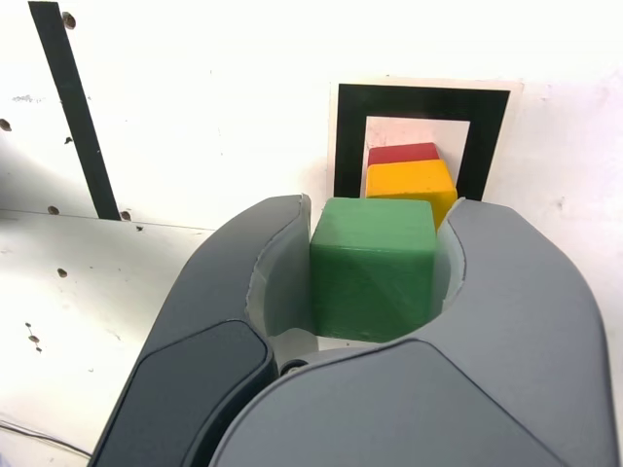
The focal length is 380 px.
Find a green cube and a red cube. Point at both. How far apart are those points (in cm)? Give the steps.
Green cube: pixel (373, 269), depth: about 11.8 cm
Red cube: pixel (401, 154), depth: about 21.9 cm
Gap across the image: about 6.6 cm
Depth gap = 21.9 - 11.8 = 10.1 cm
Straight-line distance = sqrt(gap across the image^2 + depth gap^2) = sqrt(6.6^2 + 10.1^2) = 12.1 cm
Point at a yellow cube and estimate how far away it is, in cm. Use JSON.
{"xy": [413, 182], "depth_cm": 17.7}
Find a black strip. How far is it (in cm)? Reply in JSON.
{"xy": [73, 107], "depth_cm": 26.0}
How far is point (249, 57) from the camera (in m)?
0.23
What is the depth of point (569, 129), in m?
0.22
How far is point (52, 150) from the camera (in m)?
0.28
